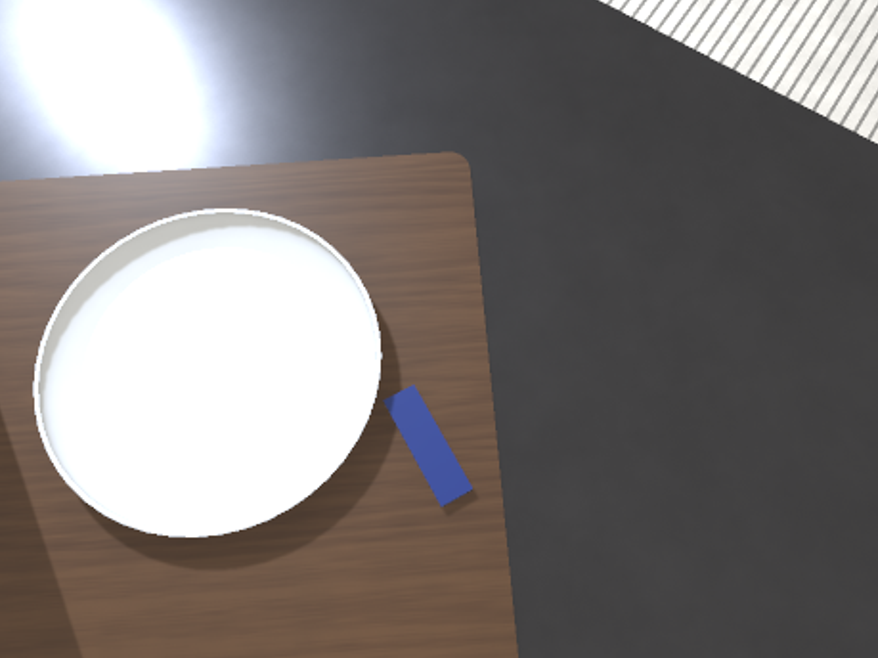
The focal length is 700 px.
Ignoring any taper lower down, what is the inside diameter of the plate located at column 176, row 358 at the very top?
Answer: 25 centimetres.
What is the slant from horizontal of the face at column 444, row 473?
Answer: 0 degrees.
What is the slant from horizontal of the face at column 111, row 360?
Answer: 0 degrees.
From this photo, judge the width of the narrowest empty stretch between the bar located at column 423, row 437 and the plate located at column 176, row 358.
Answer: 1 centimetre.
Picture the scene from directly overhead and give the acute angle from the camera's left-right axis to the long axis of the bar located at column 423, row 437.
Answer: 61 degrees.
